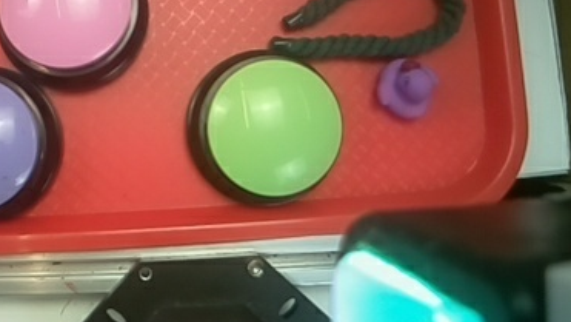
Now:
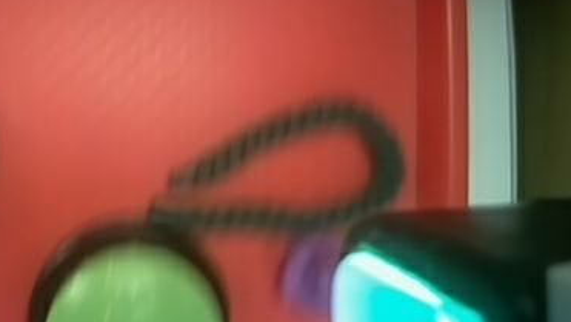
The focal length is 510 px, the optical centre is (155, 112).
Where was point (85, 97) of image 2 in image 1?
out of view
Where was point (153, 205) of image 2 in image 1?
[272, 45]
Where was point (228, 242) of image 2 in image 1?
[333, 70]
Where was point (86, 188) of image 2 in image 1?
[221, 36]
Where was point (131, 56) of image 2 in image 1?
out of view
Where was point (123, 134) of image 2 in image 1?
out of view
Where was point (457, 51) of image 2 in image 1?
out of view
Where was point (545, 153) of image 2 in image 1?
out of view
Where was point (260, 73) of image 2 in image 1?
out of view
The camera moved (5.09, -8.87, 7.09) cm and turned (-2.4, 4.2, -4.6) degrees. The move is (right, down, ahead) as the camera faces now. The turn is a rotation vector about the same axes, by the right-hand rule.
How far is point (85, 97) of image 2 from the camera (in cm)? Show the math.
Match in image 1: out of view, so can't triangulate
Depth by eye ≈ 22.9 cm
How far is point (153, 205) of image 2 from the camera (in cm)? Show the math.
Match in image 1: (272, 45)
Lens distortion: small
With the camera's turn undone = (272, 45) rotated by (2.4, -4.2, 4.6) degrees = (240, 32)
Shift in y = 32 - 205 = -173 px
Pixels from centre = 32 - 112 = -80 px
Depth = (focal length * move down - pixels from centre * move ahead) / shift = (510 * (-8.87) - (-80) * 7.09) / (-173) = (-4523.7 - (-567.2)) / (-173) = -3956.5 / (-173) = 22.9 cm
